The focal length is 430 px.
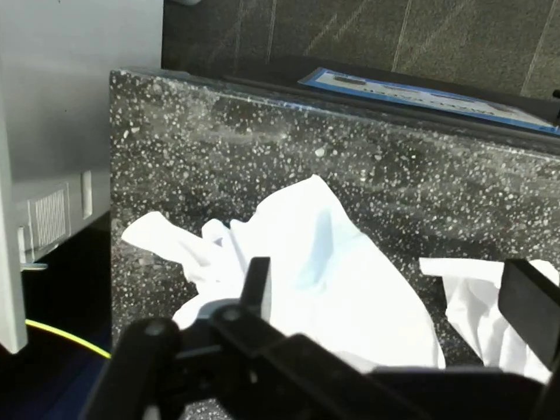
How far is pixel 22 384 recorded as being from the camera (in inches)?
28.95

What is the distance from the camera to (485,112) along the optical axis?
457 mm

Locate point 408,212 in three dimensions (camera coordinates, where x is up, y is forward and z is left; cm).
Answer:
(-0.2, 25.2, -7.7)

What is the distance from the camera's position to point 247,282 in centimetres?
13.6

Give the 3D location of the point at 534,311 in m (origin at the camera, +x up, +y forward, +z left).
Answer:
(-0.033, 0.133, -0.081)

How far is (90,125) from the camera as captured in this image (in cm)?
81.6

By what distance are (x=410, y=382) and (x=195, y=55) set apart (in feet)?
3.64

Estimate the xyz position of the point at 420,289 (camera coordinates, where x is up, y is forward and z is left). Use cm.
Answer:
(-5.1, 26.9, -9.0)

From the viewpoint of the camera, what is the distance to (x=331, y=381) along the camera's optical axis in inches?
3.26

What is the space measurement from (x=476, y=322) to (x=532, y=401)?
0.17 meters

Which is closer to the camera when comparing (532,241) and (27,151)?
(532,241)

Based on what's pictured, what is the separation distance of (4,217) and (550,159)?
287 millimetres

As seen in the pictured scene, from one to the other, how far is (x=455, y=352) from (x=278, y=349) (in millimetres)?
230

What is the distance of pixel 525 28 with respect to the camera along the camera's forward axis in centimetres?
93.2

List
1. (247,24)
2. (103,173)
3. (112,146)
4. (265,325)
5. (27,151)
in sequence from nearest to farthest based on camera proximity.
(265,325) < (112,146) < (27,151) < (103,173) < (247,24)

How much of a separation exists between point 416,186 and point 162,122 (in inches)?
6.08

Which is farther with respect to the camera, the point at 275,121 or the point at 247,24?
the point at 247,24

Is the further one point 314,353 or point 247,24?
point 247,24

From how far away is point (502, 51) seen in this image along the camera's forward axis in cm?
95.8

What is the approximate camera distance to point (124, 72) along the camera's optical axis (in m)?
0.25

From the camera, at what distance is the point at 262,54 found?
3.472ft

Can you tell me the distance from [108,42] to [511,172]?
0.79 meters

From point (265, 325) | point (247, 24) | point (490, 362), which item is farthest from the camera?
point (247, 24)
